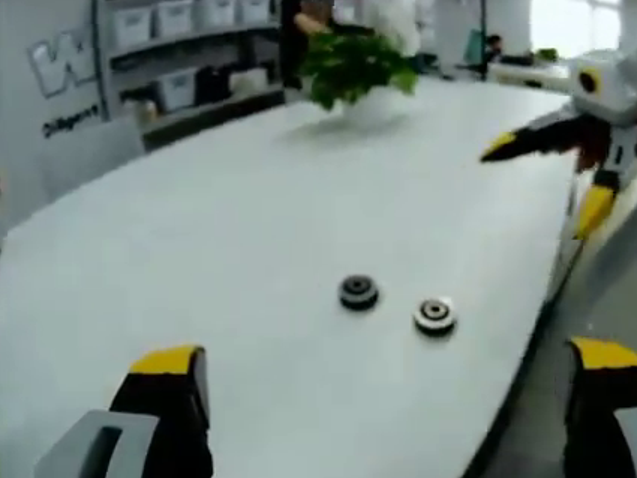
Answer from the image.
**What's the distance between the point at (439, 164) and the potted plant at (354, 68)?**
About 0.38m.

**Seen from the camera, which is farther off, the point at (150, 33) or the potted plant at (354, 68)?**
I think the point at (150, 33).

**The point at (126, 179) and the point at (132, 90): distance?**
~1.72m

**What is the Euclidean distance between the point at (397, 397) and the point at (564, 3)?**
It's about 5.39m.

